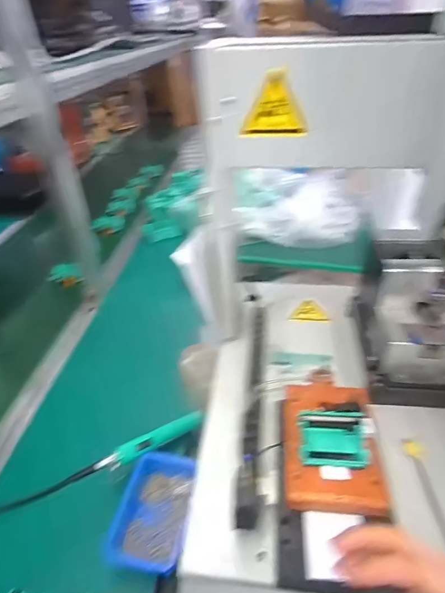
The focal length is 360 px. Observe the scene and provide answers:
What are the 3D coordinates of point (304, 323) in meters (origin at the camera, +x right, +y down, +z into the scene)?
(0.159, 0.052, 0.681)

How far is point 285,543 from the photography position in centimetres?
33.7

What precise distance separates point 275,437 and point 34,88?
724 millimetres

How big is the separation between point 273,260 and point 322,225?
20.4 cm

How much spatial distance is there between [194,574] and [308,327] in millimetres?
435

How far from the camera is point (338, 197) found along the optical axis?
1171 millimetres

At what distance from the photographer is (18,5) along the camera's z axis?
0.636 m

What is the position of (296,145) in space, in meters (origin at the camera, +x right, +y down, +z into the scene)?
(0.129, -0.257, 0.626)

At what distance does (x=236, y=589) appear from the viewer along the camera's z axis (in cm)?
38.6

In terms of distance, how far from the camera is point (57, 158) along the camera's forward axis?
767 millimetres

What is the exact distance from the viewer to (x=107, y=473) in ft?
1.718

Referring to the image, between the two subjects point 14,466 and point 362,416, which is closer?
point 362,416

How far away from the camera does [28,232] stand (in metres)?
1.207

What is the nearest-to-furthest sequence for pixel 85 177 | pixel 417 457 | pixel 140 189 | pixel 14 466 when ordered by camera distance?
pixel 417 457
pixel 14 466
pixel 140 189
pixel 85 177

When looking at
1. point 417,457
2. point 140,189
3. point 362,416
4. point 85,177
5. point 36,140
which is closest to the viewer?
point 362,416

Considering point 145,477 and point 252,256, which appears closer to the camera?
point 145,477

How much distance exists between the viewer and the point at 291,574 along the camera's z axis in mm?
324

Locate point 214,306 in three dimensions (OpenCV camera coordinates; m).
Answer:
(-0.011, 0.018, 0.615)

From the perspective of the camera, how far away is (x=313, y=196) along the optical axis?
3.927 ft

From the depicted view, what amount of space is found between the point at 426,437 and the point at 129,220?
3.842 feet

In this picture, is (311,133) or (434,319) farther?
(311,133)

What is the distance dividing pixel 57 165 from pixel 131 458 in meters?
0.601

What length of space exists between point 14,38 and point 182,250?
495 millimetres
